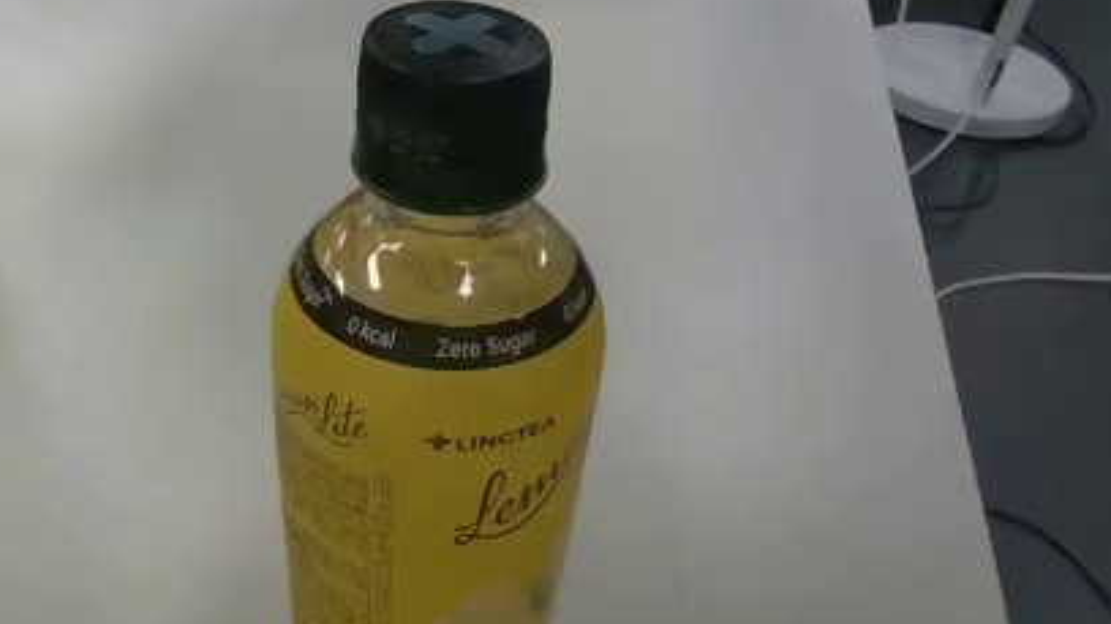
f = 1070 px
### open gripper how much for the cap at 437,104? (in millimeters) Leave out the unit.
29

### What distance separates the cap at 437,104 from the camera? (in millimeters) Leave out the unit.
157

